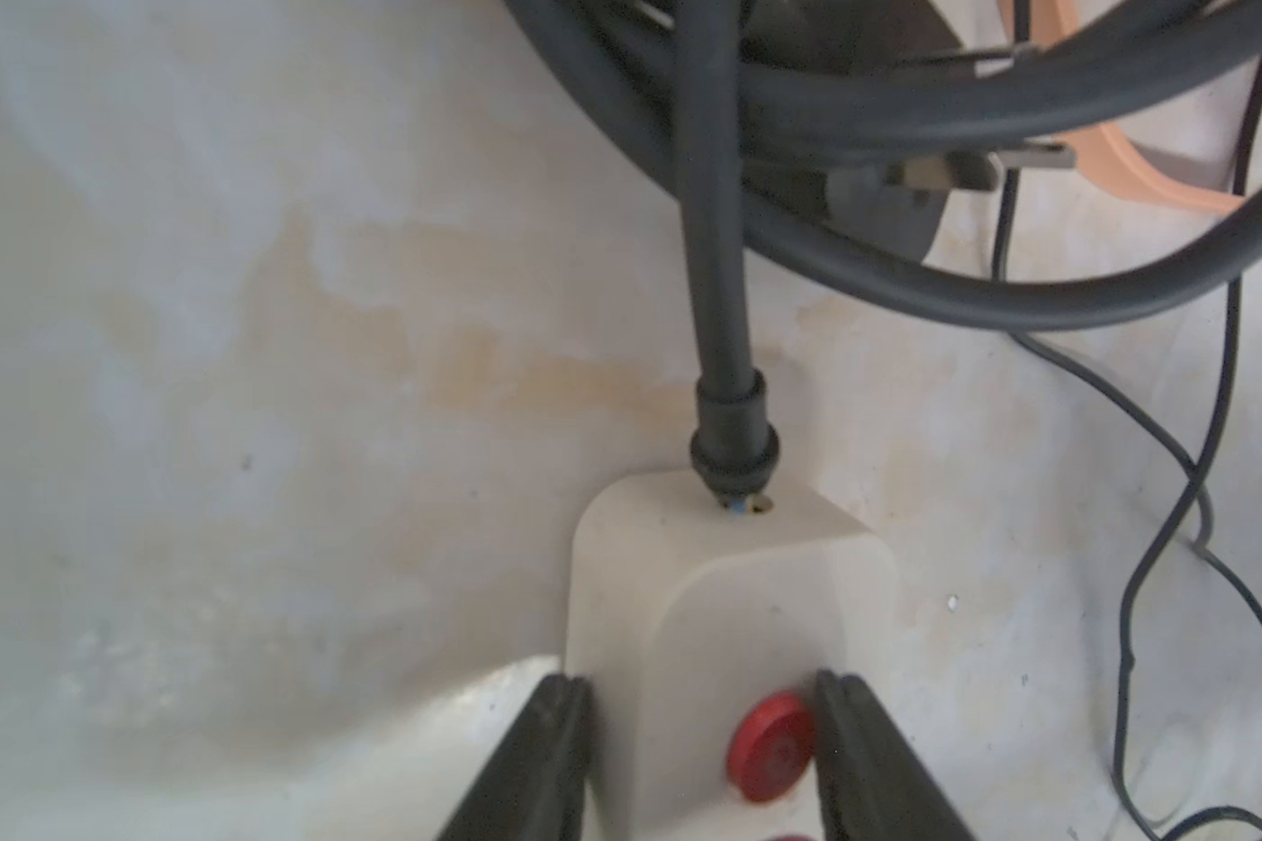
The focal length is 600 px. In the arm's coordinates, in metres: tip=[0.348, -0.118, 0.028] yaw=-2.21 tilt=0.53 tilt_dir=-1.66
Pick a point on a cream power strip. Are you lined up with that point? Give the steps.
Cream power strip: at (718, 620)
Going straight down, the gripper lands at: (684, 694)
Gap right in the image ≈ -0.001 m
Gap up in the image ≈ 0.019 m
Image right, in the arm's axes = (cos(yaw), sin(yaw)) = (cos(-2.21), sin(-2.21)) = (-0.597, -0.803)
Image up, in the arm's axes = (-sin(yaw), cos(yaw)) = (0.803, -0.597)
Move = gap right * image right + gap up * image up = -0.001 * (-0.597, -0.803) + 0.019 * (0.803, -0.597) = (0.016, -0.011) m
Goal = tip + move = (0.348, -0.118) + (0.016, -0.011) = (0.364, -0.129) m
Distance to move = sqrt(0.016^2 + (-0.011)^2) = 0.019 m
Lined up (within 0.02 m)? 0.019 < 0.02, so yes
